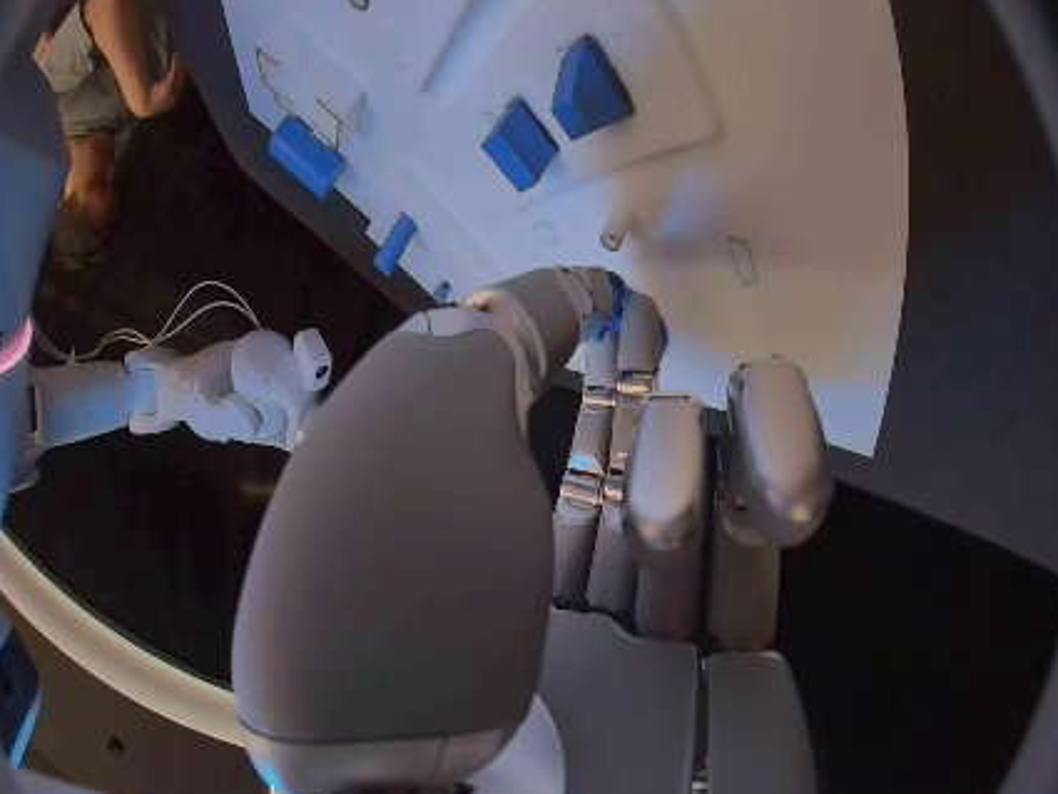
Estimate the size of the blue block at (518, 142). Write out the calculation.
True span ≈ 2.1 cm
Edges: (499, 119), (542, 171)
Span in pixels = √((542 - 499)² + (171 - 119)²) = 67 px
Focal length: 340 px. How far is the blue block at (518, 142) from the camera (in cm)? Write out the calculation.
Depth = focal length × true span / span in pixels = 340 × 2.1 / 67 = 10.7 cm
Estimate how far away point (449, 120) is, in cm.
13.8
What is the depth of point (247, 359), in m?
0.315
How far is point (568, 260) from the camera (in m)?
0.184
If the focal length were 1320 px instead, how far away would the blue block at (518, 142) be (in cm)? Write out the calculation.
Depth = focal length × true span / span in pixels = 1320 × 2.1 / 67 = 41.4 cm
